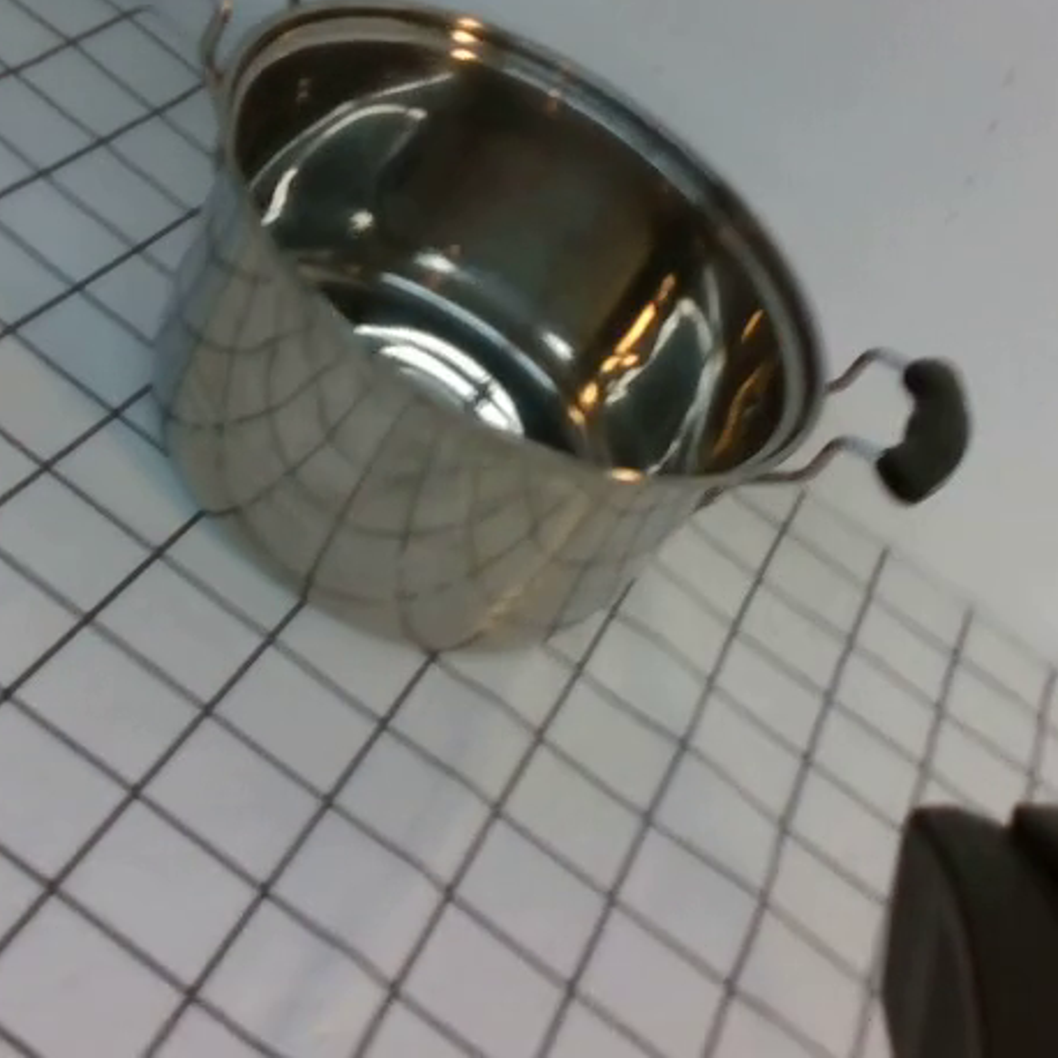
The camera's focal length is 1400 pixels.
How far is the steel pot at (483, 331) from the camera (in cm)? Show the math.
Real span ≈ 23.1 cm
Opposite edges: (287, 578), (661, 129)
Apparent span = sqrt((661 - 287)^2 + (578 - 129)^2) = 584 px
Depth = focal length * real span / apparent span = 1400 * 23.1 / 584 = 55.4 cm
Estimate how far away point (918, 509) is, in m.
0.663
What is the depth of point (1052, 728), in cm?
65.5
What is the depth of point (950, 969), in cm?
10.0
